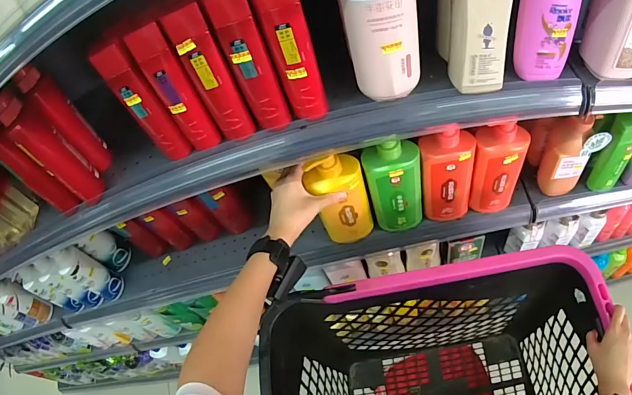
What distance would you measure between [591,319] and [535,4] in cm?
49.4

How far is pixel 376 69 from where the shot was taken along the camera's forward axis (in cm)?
40.7

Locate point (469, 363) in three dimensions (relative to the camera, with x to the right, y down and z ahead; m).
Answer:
(0.377, 0.410, 0.842)

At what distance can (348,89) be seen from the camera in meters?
0.460

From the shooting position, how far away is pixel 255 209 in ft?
2.753

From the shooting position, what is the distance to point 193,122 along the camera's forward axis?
44.9cm

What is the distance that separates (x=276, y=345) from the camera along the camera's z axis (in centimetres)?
57.0

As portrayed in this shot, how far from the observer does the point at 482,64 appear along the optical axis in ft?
1.283

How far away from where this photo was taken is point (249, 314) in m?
0.426

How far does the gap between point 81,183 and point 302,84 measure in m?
0.350

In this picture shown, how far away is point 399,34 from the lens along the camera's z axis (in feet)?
1.202

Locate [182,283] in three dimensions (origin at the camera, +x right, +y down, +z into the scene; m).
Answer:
(-0.307, 0.178, 0.824)

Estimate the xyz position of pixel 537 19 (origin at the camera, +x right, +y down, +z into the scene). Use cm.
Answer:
(25.8, -24.3, 39.4)

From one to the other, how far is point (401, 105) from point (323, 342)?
467mm

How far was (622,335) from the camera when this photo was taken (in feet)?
1.299
